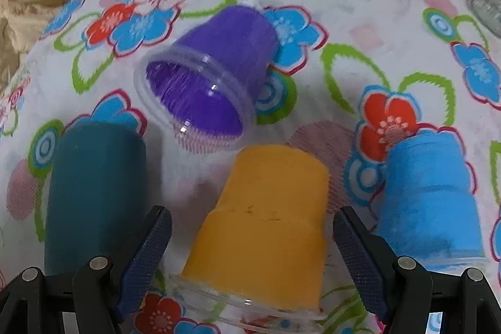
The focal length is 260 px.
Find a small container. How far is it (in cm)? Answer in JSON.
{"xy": [201, 86], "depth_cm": 18.4}
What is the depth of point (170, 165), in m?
0.172
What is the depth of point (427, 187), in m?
0.105
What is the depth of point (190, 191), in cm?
16.6
